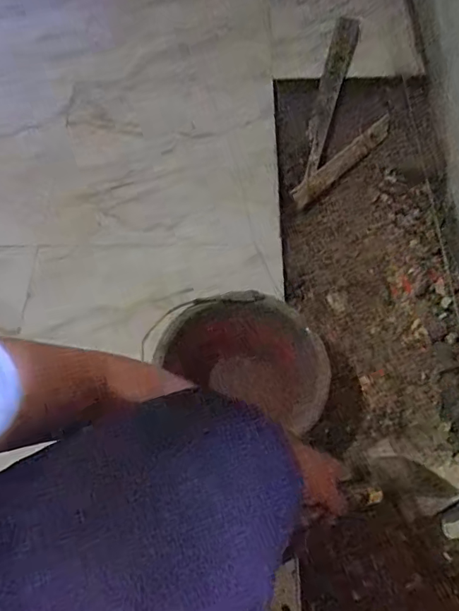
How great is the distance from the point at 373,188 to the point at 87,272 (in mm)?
645

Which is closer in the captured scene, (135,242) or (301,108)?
(135,242)

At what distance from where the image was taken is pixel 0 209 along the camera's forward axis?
1016 mm

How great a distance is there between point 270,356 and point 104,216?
1.680 ft

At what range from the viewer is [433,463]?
771mm

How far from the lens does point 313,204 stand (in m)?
1.02

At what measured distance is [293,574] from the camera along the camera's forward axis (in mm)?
701

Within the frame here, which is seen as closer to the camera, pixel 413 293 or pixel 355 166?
pixel 413 293

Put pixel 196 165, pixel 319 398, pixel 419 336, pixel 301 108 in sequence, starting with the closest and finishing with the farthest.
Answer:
pixel 319 398, pixel 419 336, pixel 196 165, pixel 301 108

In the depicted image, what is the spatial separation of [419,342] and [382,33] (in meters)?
0.92

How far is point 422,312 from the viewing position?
0.93m

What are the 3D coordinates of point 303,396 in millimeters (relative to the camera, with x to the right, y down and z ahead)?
(105, 129, 667)

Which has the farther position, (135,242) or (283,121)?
(283,121)

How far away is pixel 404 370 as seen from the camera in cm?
86.3

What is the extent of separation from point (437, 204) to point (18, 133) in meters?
0.97

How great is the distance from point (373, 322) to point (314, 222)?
0.805 feet

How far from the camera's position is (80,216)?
1.01 m

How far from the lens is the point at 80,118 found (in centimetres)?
110.5

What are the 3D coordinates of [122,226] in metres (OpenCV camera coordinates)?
(-0.223, -0.164, 0.987)

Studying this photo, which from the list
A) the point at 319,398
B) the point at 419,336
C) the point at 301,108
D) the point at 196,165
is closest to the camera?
the point at 319,398

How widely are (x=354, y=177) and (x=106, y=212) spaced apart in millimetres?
551

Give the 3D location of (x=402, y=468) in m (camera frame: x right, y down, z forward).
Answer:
(0.259, 0.246, 0.712)

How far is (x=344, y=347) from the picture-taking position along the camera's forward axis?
90.2 centimetres
